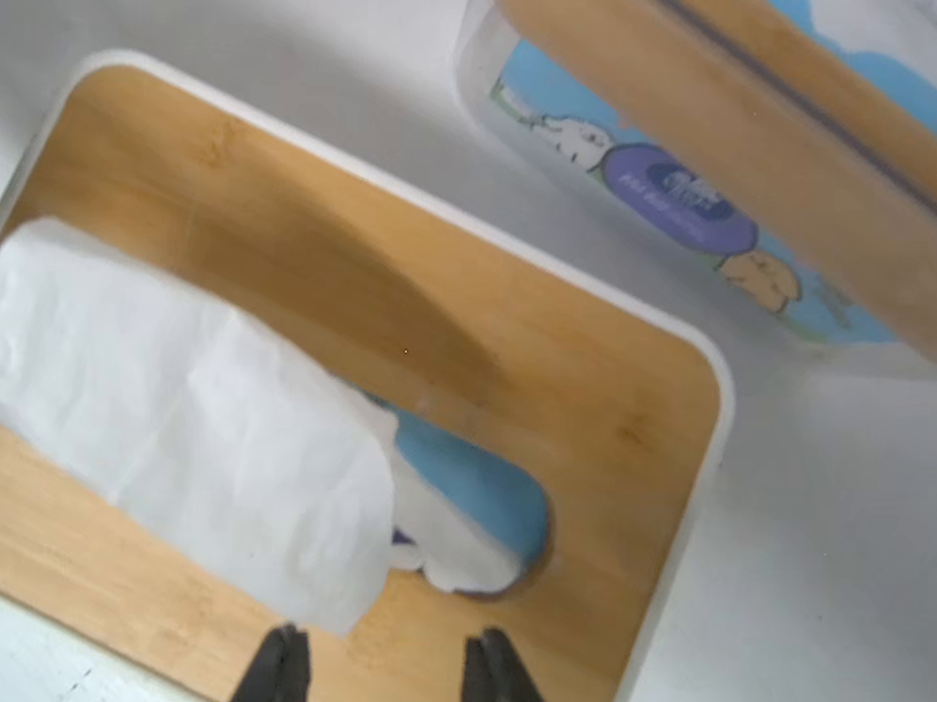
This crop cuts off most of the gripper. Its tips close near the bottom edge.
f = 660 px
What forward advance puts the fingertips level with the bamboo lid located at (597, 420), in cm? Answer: 6.3 cm.
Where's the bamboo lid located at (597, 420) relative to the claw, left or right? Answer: Right.
